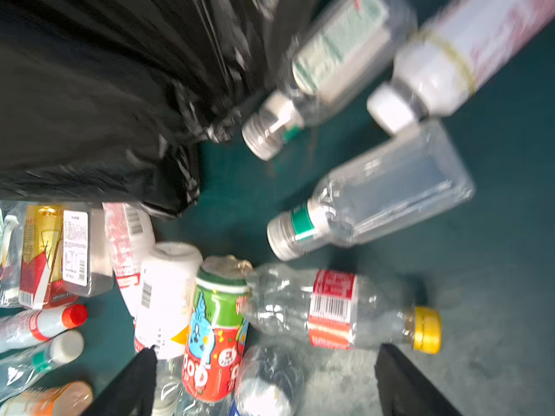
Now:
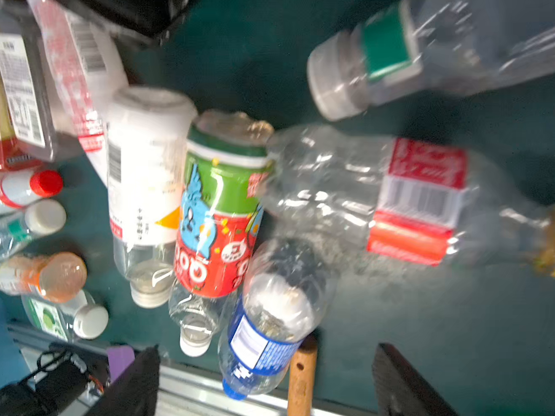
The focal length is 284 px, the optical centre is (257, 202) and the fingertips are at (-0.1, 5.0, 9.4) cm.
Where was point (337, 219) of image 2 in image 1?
[291, 324]
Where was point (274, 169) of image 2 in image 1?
[251, 293]
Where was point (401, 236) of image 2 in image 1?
[325, 331]
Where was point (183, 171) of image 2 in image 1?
[192, 298]
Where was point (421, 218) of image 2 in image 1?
[332, 318]
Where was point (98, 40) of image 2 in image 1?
[140, 216]
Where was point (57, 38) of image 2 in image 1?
[116, 216]
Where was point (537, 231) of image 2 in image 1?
[398, 321]
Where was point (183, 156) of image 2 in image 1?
[193, 288]
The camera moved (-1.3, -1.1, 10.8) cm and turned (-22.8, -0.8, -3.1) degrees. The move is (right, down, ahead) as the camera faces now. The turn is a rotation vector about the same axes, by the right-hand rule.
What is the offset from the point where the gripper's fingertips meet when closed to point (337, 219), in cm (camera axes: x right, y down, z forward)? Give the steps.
Match in image 1: (291, 324)
Lens distortion: small
With the camera's turn undone = (291, 324) rotated by (22.8, 0.8, 3.1) degrees = (289, 206)
Parallax in x = 289 - 337 = -48 px
Pixels from centre = 289 - 257 = 32 px
Depth = (focal length * move right - pixels from centre * move ahead) / parallax = (284 * (-1.3) - 32 * 10.8) / (-48) = (-369.2 - 345.6) / (-48) = -714.8 / (-48) = 14.9 cm
Right of the camera = (x - centre x) * depth / focal length = (337 - 257) * 14.9 / 284 = 4.2 cm
Down from the camera = (y - centre y) * depth / focal length = (219 - 202) * 14.9 / 284 = 0.9 cm
Offset = (right, down, depth) - fingertips = (4.2, 0.9, 14.9) - (-0.1, 5.0, 9.4) = (4.3, -4.1, 5.5) cm
Would the fingertips close on that exact spot? no
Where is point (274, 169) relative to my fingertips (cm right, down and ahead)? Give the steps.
Match in image 1: (251, 293)
Lens distortion: small
With the camera's turn undone = (251, 293) rotated by (22.8, 0.8, 3.1) degrees = (254, 177)
Parallax in x = 254 - 274 = -20 px
Pixels from centre = 254 - 257 = -3 px
Depth = (focal length * move right - pixels from centre * move ahead) / parallax = (284 * (-1.3) - (-3) * 10.8) / (-20) = (-369.2 - (-32.4)) / (-20) = -336.8 / (-20) = 16.8 cm
Right of the camera: about 1.0 cm
Down from the camera: about -1.8 cm
Offset = (right, down, depth) - fingertips = (1.0, -1.8, 16.8) - (-0.1, 5.0, 9.4) = (1.1, -6.8, 7.4) cm
Would the fingertips close on that exact spot? no
